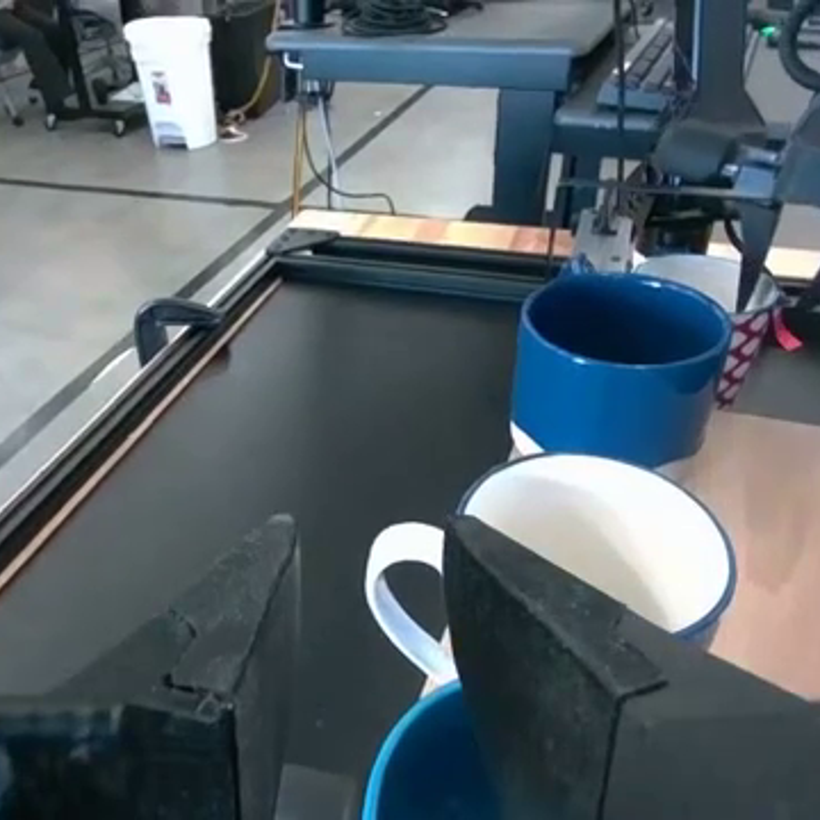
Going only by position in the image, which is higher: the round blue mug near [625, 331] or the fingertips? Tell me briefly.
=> The round blue mug near [625, 331] is higher in the image.
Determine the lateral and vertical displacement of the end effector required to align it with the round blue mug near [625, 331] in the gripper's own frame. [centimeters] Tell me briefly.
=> Move 17.6 centimeters right and 4.4 centimeters down.
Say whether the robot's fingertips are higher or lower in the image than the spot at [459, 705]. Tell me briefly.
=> In the image, the robot's fingertips appear higher than the spot at [459, 705].
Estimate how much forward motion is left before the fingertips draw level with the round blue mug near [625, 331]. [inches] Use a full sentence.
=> The approach depth from the fingertips to the round blue mug near [625, 331] is about 12.8 inches.
